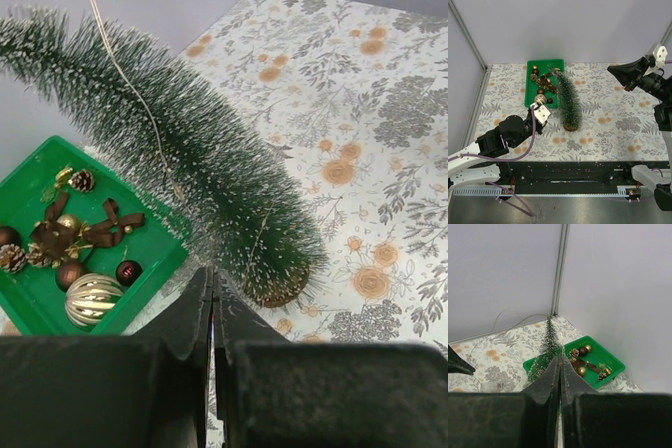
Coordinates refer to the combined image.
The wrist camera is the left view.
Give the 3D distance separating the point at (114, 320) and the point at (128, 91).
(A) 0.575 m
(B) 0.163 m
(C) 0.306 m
C
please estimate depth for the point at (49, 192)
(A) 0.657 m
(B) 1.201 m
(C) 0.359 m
A
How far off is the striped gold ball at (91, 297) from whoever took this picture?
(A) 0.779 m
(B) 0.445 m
B
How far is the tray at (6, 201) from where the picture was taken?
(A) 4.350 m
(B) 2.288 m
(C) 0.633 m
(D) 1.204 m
C
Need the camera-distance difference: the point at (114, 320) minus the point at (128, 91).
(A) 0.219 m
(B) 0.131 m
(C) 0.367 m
A
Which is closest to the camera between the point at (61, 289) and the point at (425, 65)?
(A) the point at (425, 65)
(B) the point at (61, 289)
B
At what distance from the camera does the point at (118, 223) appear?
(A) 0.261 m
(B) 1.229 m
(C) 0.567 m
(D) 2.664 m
C
